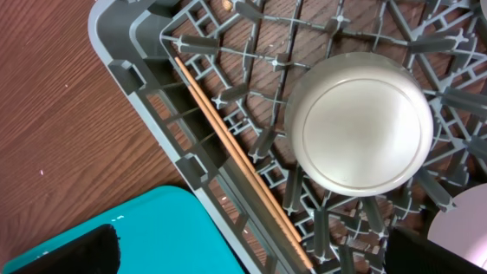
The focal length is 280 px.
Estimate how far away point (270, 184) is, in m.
0.31
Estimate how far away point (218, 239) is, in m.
0.36
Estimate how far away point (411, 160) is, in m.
0.20
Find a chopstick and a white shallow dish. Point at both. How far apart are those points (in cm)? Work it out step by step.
Chopstick: at (228, 139), depth ~ 30.4 cm
White shallow dish: at (359, 120), depth ~ 19.8 cm
Gap in the image plane ~ 10.2 cm
Depth gap = 30.4 - 19.8 = 10.6 cm
Straight-line distance = sqrt(gap in the image plane**2 + depth gap**2) = sqrt(10.2**2 + 10.6**2) = 14.7 cm
